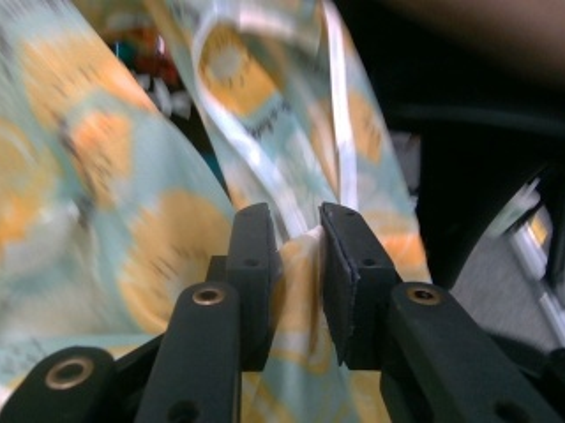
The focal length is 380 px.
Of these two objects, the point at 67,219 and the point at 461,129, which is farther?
the point at 461,129

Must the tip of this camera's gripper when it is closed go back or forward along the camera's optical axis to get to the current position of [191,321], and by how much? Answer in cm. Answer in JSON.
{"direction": "back", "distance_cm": 5.2}

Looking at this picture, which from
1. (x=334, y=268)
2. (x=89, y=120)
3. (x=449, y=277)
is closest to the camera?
(x=334, y=268)

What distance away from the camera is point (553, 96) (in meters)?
0.282

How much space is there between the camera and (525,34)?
0.258 meters

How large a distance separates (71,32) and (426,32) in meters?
0.263

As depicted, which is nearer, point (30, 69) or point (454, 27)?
point (30, 69)

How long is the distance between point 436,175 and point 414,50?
105 millimetres

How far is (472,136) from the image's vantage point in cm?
27.8

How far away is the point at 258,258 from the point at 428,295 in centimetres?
3.3

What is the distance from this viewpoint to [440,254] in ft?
1.328

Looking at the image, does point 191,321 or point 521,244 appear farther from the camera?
point 521,244

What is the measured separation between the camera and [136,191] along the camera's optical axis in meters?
0.113

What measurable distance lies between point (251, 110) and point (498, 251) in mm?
1277

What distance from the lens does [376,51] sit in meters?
0.319

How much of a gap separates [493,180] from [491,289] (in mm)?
911

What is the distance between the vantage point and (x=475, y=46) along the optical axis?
0.913 ft

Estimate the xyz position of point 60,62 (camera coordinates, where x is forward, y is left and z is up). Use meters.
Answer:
(0.129, 0.078, 0.053)

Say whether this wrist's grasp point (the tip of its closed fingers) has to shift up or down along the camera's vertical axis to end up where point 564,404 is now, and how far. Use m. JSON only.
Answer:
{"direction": "down", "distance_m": 0.019}

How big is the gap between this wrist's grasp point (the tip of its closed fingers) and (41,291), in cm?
8.2

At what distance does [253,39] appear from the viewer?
160 mm

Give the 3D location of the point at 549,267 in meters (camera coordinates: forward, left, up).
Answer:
(1.150, -0.770, -0.161)

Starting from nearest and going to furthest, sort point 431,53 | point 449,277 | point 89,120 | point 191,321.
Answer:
point 191,321 → point 89,120 → point 431,53 → point 449,277

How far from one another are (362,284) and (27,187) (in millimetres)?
120

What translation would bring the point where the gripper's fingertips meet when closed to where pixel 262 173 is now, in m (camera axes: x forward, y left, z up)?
(0.023, 0.010, 0.021)

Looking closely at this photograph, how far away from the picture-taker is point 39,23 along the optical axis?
5.14 inches

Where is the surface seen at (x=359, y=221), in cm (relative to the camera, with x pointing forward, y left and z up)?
(9.7, -1.9, -0.2)
